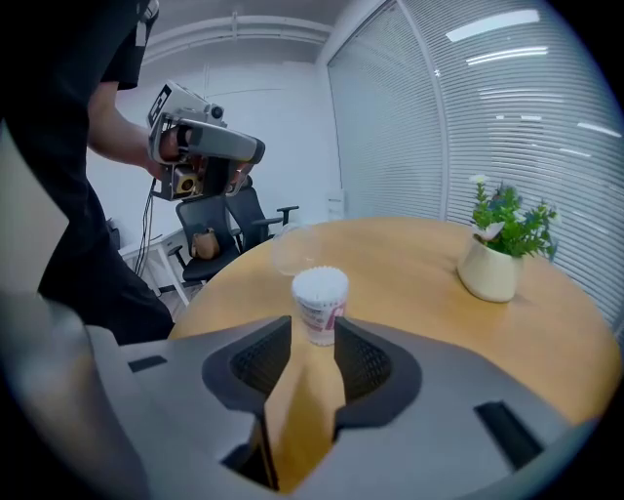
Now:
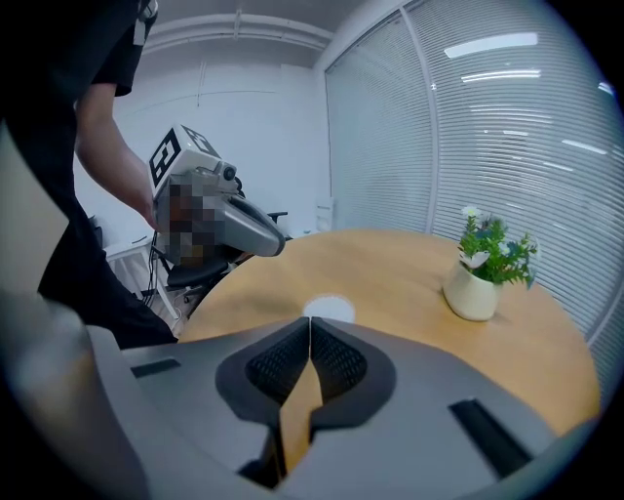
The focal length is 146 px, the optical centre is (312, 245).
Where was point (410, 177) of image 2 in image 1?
[421, 164]
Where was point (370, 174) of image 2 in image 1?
[379, 164]
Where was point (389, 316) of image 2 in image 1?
[398, 297]
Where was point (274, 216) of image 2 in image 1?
[285, 210]
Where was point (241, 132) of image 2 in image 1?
[249, 131]
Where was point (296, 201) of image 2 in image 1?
[307, 196]
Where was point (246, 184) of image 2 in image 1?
[256, 181]
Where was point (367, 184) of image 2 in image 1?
[377, 174]
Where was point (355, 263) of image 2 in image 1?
[364, 247]
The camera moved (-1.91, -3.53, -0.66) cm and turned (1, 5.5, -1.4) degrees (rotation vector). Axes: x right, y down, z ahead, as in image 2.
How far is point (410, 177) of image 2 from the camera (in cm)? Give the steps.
Same point in image 1: (421, 164)
Lens distortion: too large to triangulate
Depth ≈ 78.7 cm
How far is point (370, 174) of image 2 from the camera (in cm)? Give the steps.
Same point in image 1: (379, 164)
Lens distortion: too large to triangulate
Depth ≈ 107.9 cm
